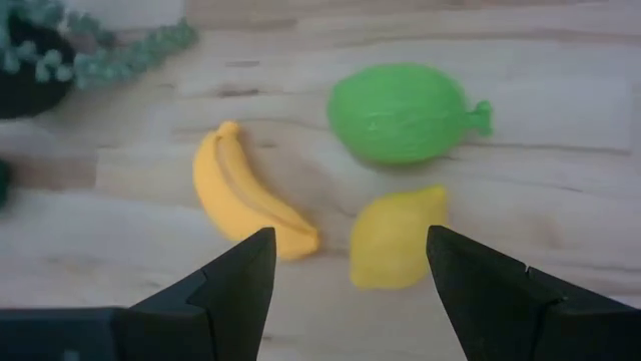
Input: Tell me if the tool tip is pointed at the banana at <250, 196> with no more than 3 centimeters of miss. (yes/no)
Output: no
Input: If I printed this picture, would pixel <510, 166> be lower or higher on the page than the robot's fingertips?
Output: higher
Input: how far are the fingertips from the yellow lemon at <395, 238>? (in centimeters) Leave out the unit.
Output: 4.5
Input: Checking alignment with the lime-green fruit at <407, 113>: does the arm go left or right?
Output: right
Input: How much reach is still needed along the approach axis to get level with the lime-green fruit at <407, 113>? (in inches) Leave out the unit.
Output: 2.1
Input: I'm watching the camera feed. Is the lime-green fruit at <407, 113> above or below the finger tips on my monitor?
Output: above
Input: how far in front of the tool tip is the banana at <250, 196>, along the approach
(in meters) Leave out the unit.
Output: 0.068
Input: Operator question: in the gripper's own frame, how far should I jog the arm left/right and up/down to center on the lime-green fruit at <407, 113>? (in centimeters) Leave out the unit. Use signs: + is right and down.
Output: [2.8, -3.3]
